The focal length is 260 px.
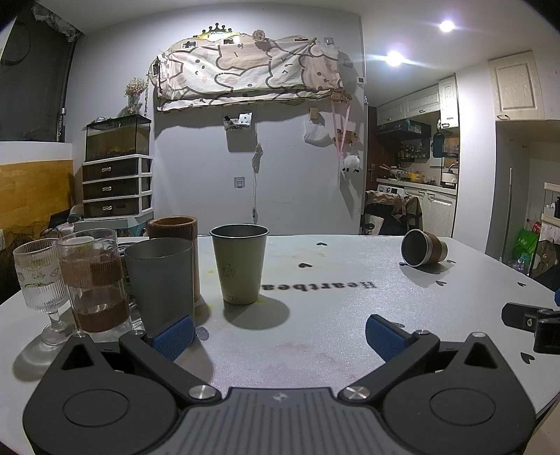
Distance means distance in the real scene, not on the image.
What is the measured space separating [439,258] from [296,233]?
905 mm

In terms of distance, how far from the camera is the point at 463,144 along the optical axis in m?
1.57

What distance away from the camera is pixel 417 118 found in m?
2.36

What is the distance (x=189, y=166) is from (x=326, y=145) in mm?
709

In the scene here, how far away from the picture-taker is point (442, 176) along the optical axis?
1997 mm

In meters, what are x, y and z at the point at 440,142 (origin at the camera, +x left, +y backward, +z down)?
(-1.847, -2.368, -1.296)

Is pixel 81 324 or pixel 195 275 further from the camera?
pixel 195 275

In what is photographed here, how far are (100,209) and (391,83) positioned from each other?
2727 millimetres

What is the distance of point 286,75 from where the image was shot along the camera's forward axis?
3.550ft

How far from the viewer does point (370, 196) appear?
1.41 m

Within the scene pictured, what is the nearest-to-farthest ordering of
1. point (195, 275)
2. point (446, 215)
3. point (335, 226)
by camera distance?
point (195, 275)
point (335, 226)
point (446, 215)

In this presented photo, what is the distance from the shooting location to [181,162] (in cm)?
120.7

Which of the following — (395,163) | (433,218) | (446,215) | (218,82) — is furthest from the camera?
(395,163)

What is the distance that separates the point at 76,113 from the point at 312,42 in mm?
1393

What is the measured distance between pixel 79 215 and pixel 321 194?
4.136ft

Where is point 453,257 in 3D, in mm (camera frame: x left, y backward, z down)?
(-474, -600, 5)

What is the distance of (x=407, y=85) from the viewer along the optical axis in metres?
2.03

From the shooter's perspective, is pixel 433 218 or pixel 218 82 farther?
pixel 433 218

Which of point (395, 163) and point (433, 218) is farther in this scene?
point (395, 163)

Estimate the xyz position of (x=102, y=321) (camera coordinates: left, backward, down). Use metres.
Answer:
(0.191, -0.229, 0.071)

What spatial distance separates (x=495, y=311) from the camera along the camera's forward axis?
1.068 ft

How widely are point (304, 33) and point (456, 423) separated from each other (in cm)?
158.9

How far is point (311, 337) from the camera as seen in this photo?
299 mm
